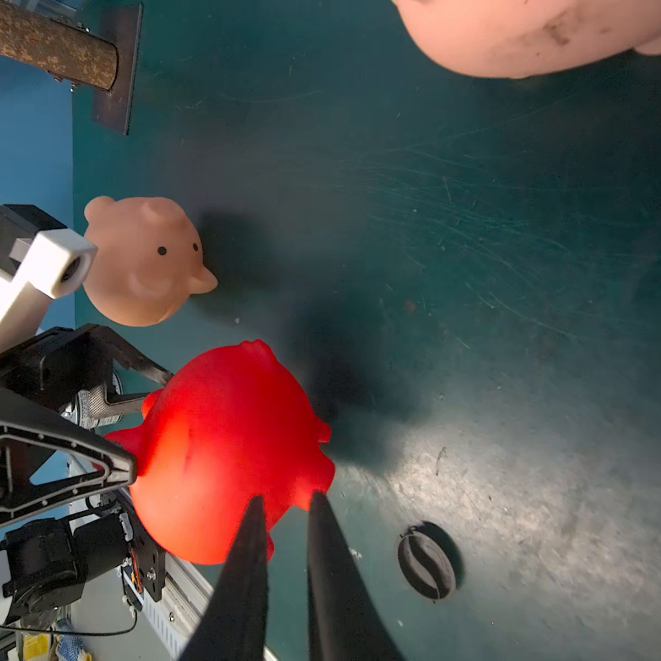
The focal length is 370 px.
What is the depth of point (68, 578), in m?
0.448
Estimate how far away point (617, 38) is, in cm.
11.8
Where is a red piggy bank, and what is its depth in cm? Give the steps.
Pixel: (225, 442)
Endpoints: (137, 512), (306, 395)
Size in the image = √((306 − 137)² + (512 − 395)²) = 206 px
True size ≈ 10.8 cm
Distance = focal length × true size ÷ size in the image = 370 × 10.8 ÷ 206 = 19.4 cm
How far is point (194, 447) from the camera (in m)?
0.189
